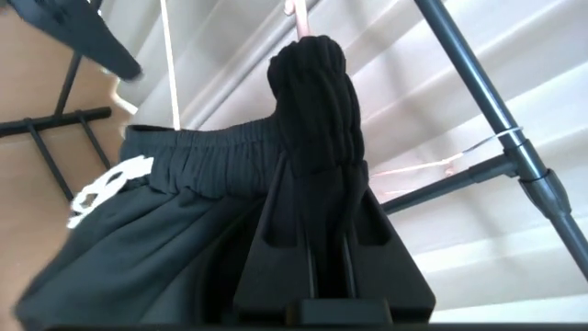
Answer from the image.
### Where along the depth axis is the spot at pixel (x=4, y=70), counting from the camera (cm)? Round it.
108

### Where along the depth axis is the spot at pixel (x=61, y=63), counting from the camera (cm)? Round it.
123

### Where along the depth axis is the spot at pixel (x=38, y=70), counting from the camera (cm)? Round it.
116

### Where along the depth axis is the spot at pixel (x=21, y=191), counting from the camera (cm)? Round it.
97

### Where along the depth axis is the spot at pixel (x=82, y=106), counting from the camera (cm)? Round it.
122

